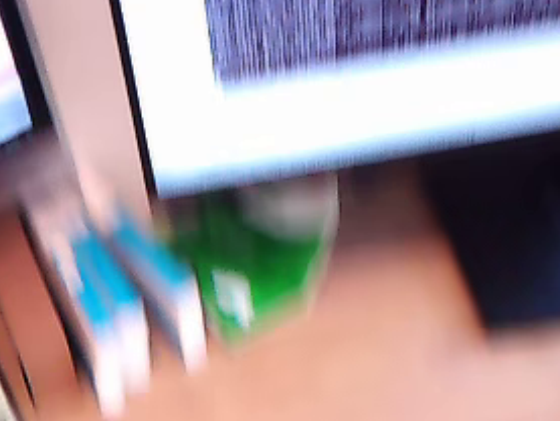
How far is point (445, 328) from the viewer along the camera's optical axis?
1.870 ft

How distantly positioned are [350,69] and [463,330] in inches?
7.38

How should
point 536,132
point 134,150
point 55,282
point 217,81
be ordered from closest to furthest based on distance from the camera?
point 217,81 → point 536,132 → point 55,282 → point 134,150

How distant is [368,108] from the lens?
1.597ft

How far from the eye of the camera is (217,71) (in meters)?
0.463

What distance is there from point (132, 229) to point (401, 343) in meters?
0.183

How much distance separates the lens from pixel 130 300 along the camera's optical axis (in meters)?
0.537

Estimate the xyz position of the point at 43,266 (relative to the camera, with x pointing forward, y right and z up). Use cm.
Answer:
(57.5, -15.2, -3.5)

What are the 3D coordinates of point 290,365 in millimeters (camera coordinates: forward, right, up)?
(557, 7, -95)

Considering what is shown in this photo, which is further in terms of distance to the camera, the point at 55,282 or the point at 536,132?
the point at 55,282

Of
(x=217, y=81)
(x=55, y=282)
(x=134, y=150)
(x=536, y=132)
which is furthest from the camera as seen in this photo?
(x=134, y=150)

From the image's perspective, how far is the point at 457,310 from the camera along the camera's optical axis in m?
0.581

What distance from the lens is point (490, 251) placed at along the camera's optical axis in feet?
1.992

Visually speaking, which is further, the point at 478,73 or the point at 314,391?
the point at 314,391

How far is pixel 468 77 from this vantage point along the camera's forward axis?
48.6 cm

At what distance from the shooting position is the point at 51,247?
57.6 cm

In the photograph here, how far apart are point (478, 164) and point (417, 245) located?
85mm

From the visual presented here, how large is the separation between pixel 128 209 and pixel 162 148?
0.150 metres

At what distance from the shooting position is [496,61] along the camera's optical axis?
48.3 centimetres

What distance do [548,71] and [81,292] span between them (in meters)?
0.283

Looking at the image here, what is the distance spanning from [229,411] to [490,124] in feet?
0.703

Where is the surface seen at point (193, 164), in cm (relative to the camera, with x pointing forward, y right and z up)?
(49.2, -4.6, 2.4)

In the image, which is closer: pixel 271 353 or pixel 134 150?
pixel 271 353
